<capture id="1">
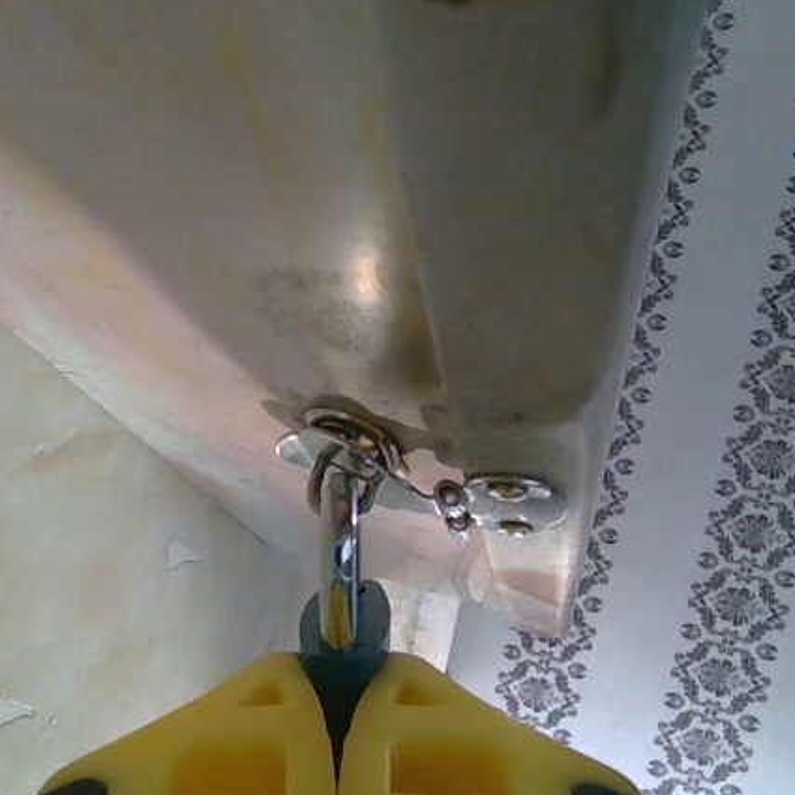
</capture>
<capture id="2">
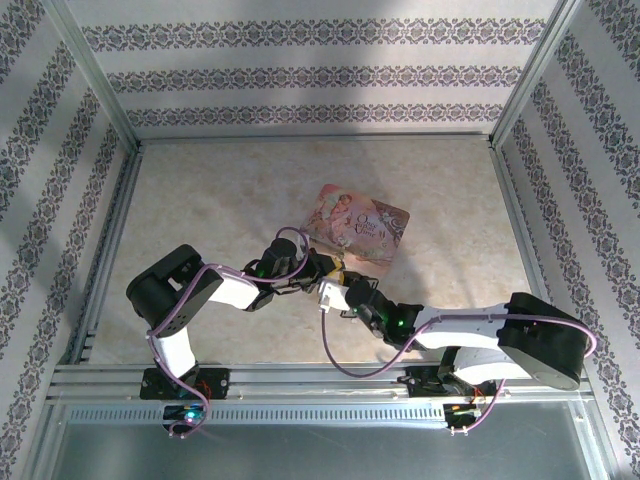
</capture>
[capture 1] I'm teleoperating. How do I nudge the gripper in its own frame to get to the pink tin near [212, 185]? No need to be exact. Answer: Left: 1 cm; up: 6 cm; back: 1 cm
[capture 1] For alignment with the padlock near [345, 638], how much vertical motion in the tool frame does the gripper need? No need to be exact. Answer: Up: 1 cm
